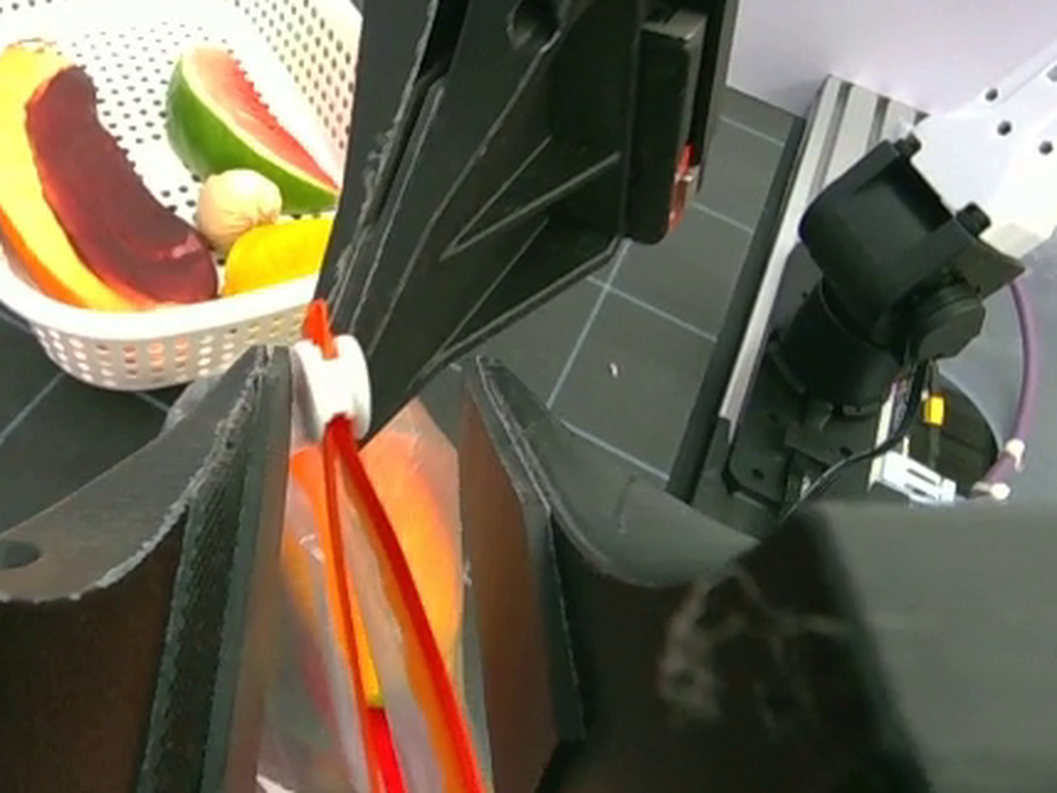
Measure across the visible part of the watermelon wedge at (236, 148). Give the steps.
Actual span ≈ 5.6 cm
Edge pixels: (202, 177), (273, 119)
Apparent span = √((273 - 202)² + (177 - 119)²) = 92 px
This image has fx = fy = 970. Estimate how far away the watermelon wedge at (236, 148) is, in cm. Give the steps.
Depth = focal length × actual span / apparent span = 970 × 5.6 / 92 = 59.0 cm
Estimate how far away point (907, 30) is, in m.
0.714
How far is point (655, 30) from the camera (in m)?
0.180
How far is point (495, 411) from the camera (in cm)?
11.7
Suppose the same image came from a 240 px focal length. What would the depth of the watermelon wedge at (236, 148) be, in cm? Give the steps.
Depth = focal length × actual span / apparent span = 240 × 5.6 / 92 = 14.6 cm
